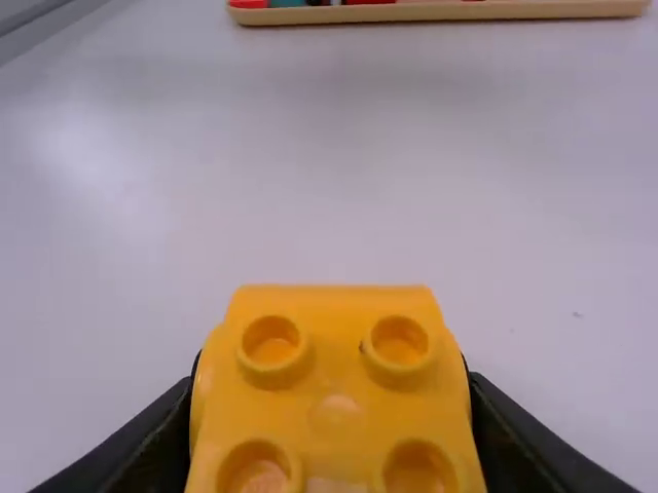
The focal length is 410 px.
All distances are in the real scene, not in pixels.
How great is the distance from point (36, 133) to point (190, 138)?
3.84 inches

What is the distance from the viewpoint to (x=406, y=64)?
0.290 metres

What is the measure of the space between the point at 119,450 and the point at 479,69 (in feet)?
0.985

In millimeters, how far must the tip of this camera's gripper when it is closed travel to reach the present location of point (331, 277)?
56

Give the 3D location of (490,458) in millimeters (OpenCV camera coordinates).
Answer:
(24, 31, 60)

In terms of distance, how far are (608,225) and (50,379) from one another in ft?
0.670

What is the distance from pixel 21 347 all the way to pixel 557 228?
0.197 meters

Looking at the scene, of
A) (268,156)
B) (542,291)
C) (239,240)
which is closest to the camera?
(542,291)

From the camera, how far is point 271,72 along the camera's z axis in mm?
289

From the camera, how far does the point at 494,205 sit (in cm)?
17.0

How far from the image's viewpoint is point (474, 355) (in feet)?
0.394

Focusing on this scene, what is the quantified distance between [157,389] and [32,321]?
5.7 centimetres

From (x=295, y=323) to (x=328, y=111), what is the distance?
18.9 centimetres

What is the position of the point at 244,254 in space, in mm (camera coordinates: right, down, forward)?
(-33, 1, 156)

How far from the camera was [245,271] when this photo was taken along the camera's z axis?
14.9cm

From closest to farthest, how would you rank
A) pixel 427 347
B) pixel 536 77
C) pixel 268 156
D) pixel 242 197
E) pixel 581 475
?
pixel 581 475
pixel 427 347
pixel 242 197
pixel 268 156
pixel 536 77

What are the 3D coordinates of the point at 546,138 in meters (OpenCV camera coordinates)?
(0.112, -0.059, 0.208)

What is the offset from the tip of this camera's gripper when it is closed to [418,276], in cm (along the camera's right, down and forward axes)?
(3.1, -2.6, 4.9)

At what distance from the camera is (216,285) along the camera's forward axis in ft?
0.475

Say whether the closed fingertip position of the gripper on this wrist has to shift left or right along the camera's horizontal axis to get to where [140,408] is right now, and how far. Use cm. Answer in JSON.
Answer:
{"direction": "left", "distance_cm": 5.4}

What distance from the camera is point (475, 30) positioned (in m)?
0.338

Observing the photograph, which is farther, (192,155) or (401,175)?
(192,155)

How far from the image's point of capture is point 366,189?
182mm

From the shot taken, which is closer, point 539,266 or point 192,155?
point 539,266

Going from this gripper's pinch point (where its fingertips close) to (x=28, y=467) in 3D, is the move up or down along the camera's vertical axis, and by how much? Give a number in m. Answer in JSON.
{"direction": "down", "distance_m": 0.021}

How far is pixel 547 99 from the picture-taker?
24.1cm

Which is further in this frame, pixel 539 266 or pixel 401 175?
pixel 401 175
